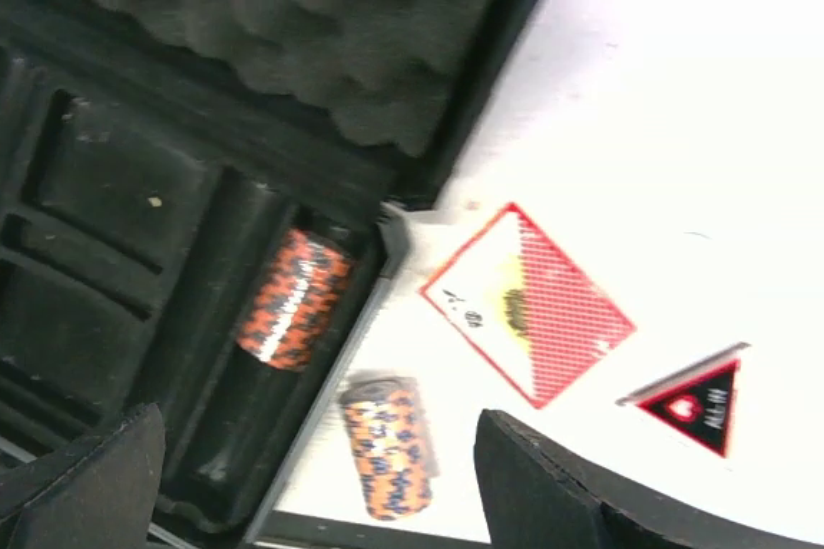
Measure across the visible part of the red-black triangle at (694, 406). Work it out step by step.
Physical span ≈ 3.9 cm
Endpoints: (680, 430), (719, 365)
Apparent span = sqrt((719 - 680)^2 + (430 - 365)^2) = 76 px
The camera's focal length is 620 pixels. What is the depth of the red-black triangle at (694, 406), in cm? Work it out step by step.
Distance = focal length * physical span / apparent span = 620 * 3.9 / 76 = 31.8 cm
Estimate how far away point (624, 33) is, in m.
0.30
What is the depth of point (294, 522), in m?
0.39
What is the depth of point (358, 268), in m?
0.31
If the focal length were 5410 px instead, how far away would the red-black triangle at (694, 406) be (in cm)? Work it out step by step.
Distance = focal length * physical span / apparent span = 5410 * 3.9 / 76 = 277.6 cm
